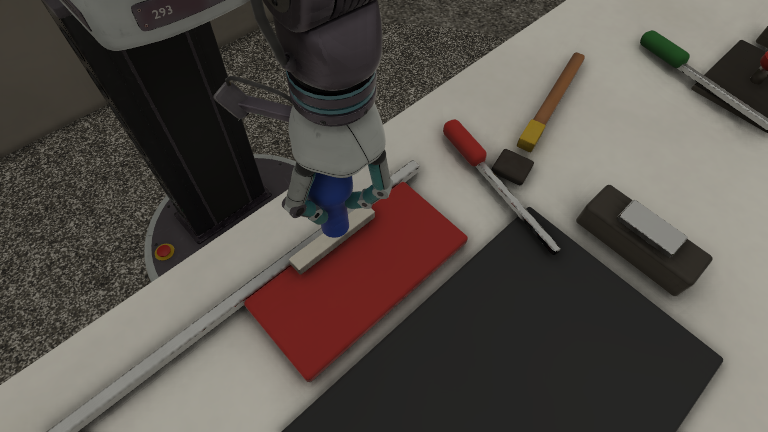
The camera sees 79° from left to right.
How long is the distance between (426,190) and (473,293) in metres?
0.17

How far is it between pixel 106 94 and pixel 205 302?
0.45 m

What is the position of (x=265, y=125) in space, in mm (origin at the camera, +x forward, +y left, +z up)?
(1734, 439, 335)

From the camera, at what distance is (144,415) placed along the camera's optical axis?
0.52 m

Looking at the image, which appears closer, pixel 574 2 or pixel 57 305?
pixel 574 2

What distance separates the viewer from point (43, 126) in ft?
5.42

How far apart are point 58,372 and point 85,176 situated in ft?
4.14

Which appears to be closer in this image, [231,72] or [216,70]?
[216,70]

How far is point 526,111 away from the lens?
78.8cm

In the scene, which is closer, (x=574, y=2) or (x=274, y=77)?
(x=574, y=2)

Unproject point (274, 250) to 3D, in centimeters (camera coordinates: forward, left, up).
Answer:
(63.7, 14.9, -4.7)

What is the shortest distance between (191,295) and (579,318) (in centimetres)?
49.3

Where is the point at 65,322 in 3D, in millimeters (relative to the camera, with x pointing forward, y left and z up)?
(1325, 901, -301)

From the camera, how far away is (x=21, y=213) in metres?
1.51

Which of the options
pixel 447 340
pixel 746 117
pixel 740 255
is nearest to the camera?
pixel 447 340

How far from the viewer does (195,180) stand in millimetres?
1050

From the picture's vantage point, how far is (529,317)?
587 millimetres

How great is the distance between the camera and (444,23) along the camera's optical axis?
6.822 feet

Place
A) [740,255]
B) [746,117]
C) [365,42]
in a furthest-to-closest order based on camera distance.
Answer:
[746,117] > [740,255] > [365,42]

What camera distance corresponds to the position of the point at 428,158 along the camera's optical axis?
2.392 ft

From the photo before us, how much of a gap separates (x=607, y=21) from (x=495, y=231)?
55.9 centimetres

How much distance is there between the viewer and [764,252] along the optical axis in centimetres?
65.8

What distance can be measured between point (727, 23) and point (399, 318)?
90.5cm
